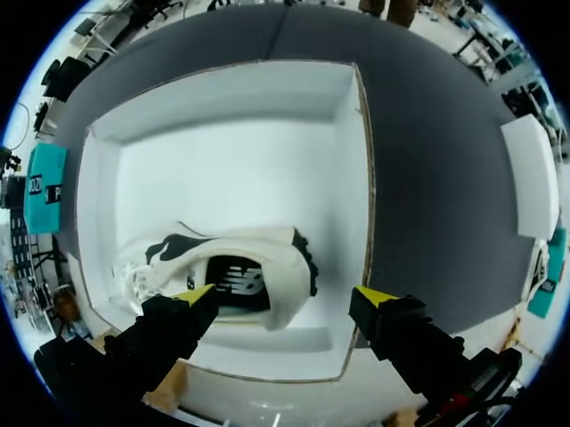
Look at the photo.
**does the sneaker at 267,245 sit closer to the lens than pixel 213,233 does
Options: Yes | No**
Yes

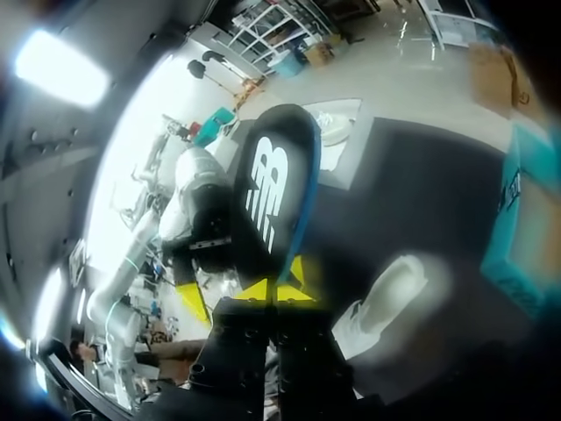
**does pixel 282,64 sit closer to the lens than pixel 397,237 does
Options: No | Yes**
No

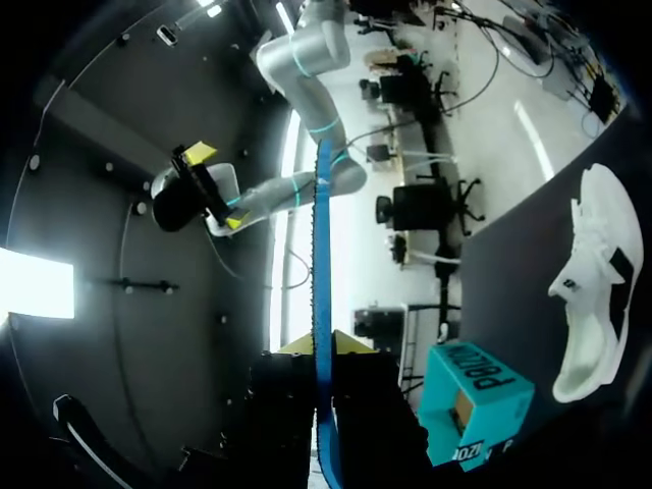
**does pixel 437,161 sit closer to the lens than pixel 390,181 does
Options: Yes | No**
Yes

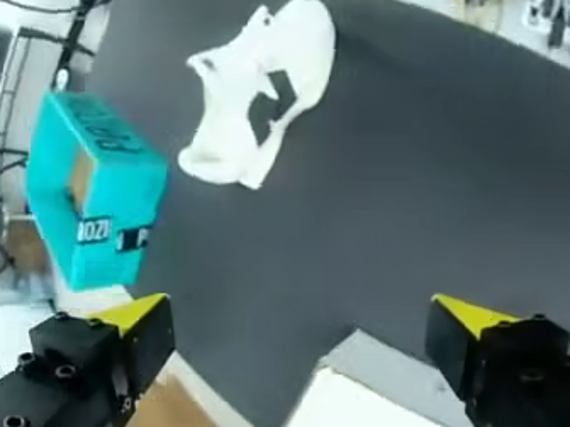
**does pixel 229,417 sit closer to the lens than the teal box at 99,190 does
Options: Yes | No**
No

